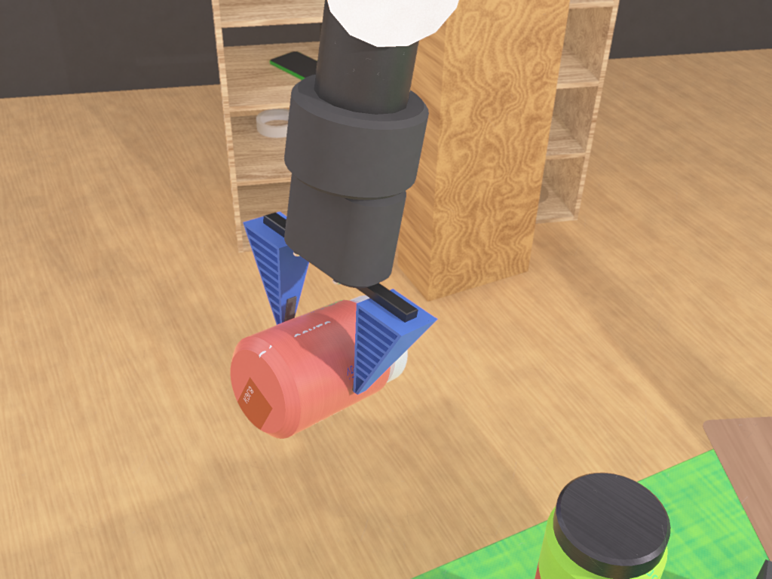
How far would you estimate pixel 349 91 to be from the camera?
421 mm

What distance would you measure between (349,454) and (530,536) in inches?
33.70

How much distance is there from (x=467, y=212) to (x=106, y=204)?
869 mm

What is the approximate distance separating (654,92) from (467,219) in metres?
1.148

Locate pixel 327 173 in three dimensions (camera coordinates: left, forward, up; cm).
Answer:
(2.9, 43.3, 5.7)

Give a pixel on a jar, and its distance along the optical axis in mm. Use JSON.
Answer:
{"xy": [301, 370], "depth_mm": 491}

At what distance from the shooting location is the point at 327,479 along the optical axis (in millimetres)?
1392

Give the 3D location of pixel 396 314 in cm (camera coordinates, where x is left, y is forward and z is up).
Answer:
(-0.5, 46.9, -1.3)

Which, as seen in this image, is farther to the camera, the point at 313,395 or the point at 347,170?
the point at 313,395

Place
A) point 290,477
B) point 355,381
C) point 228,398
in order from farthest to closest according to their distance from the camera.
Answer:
point 228,398, point 290,477, point 355,381

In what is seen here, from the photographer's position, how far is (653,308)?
1.748 metres

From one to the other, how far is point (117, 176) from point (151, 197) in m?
0.136

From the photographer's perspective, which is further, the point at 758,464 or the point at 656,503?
the point at 758,464

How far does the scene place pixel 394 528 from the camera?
1323mm

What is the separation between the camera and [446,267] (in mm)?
1710

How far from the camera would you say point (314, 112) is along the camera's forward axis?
423mm

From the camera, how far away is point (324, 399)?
1.648 feet

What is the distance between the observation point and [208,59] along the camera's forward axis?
2.447m
